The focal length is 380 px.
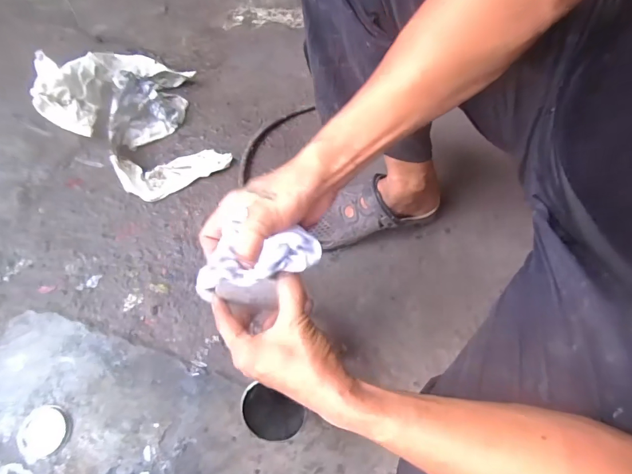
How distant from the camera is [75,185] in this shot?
69.9cm

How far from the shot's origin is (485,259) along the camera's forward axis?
67.4cm

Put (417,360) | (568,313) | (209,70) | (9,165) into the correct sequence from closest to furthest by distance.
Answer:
1. (568,313)
2. (417,360)
3. (9,165)
4. (209,70)

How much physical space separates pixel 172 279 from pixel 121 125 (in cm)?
33.7

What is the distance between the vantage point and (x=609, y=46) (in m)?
0.237

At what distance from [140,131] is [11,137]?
0.232 m

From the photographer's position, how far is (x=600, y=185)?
275 mm

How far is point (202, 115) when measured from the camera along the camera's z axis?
0.800 metres

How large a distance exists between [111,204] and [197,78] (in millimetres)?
333

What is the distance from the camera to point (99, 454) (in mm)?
528

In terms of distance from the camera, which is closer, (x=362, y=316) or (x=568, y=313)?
(x=568, y=313)

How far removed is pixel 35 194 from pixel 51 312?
9.00 inches

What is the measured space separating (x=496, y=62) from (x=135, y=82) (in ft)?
2.179

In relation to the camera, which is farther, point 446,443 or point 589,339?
point 589,339

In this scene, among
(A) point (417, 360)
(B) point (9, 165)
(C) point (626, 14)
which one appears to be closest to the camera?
(C) point (626, 14)

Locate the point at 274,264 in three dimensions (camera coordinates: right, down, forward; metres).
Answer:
(-0.038, 0.025, 0.345)

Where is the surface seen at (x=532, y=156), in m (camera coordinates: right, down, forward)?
(0.239, -0.089, 0.420)

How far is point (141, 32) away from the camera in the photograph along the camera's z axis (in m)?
0.908

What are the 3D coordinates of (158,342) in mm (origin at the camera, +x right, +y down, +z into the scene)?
(-244, 164, 591)

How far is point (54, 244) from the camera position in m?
0.643

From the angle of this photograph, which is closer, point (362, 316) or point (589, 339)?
point (589, 339)

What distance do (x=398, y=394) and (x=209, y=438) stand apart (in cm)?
34.4

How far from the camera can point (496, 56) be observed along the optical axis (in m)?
0.305
